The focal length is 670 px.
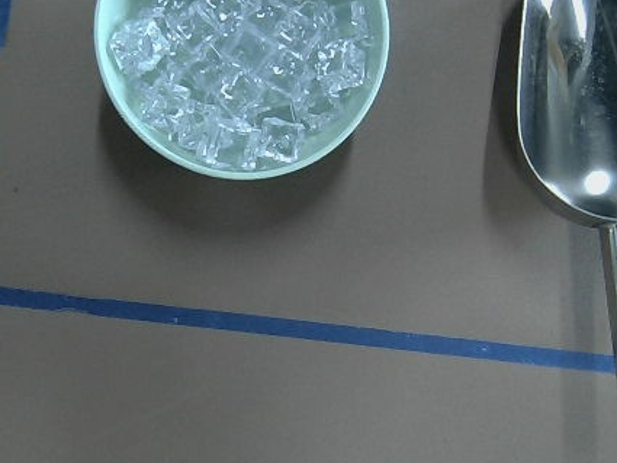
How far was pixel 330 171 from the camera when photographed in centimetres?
37.1

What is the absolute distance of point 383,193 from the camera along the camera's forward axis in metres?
0.372

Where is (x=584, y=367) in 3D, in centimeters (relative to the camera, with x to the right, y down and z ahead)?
(15.4, 7.7, 37.7)

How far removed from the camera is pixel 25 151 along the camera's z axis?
0.358 m

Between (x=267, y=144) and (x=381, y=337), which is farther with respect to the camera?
(x=381, y=337)

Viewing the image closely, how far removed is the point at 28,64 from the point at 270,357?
205 millimetres

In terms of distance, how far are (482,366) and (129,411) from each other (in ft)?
0.639

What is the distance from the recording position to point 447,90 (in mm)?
377

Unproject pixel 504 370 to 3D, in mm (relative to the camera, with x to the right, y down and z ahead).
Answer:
(109, 78, 373)

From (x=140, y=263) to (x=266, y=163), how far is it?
3.75 inches

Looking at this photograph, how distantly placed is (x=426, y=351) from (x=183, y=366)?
0.133 metres

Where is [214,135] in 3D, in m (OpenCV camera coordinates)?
(-0.046, -0.046, 0.325)

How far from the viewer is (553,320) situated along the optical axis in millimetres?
376

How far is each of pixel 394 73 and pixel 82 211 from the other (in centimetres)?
18.6

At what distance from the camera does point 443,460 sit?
369 millimetres

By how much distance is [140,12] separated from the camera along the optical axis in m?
0.329

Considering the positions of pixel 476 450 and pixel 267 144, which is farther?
pixel 476 450

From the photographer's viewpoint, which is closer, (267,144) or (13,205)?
(267,144)

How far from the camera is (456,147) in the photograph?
14.82 inches

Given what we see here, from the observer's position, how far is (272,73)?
0.333 meters

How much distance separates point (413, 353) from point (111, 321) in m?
0.166
